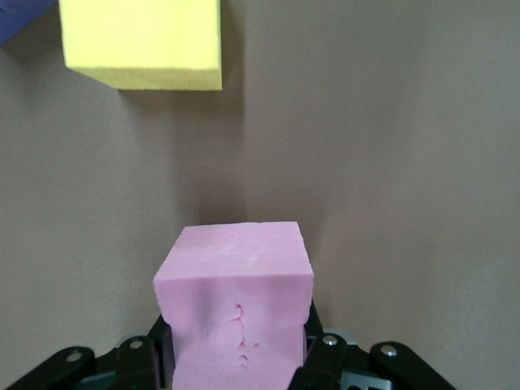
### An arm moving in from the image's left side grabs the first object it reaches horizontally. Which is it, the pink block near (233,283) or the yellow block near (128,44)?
The yellow block.

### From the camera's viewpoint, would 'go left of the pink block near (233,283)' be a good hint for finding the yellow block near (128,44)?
Yes.

